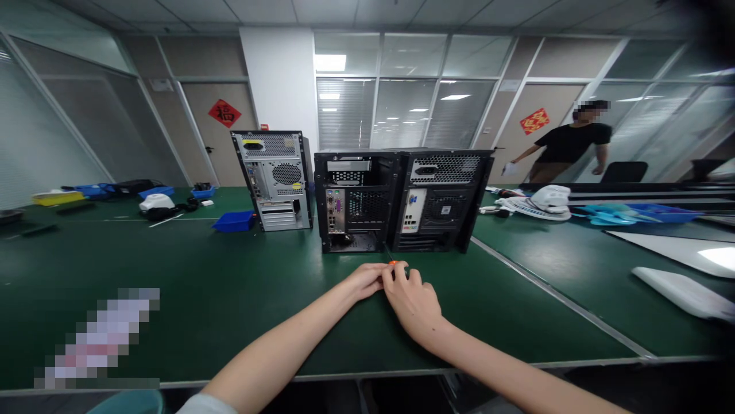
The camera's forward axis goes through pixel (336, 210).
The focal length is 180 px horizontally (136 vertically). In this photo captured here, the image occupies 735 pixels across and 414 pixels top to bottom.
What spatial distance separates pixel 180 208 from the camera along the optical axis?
88.1 centimetres

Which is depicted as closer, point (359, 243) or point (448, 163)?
point (448, 163)

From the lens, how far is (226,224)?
63.1 centimetres

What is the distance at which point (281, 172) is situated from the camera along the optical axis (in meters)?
0.539

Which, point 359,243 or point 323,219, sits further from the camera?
point 359,243

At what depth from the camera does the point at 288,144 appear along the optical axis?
0.499 meters

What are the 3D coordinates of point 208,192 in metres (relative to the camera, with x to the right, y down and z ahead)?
(-0.795, -0.149, 1.119)

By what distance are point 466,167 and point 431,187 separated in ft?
0.276

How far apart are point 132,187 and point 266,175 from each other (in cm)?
121.3

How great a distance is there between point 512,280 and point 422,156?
430 mm

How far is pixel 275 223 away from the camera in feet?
2.103

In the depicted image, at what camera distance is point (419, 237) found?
0.492 m

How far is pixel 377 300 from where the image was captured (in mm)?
351

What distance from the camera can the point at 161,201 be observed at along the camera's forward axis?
0.889 metres

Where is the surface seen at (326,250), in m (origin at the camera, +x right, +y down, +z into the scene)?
(-0.029, 0.146, 0.512)

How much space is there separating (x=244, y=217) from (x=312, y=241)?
271mm

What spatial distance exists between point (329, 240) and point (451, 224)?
0.322m

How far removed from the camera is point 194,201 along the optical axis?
0.933 metres

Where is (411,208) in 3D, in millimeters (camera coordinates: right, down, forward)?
(181, -9, 437)

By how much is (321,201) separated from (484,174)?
1.182 feet
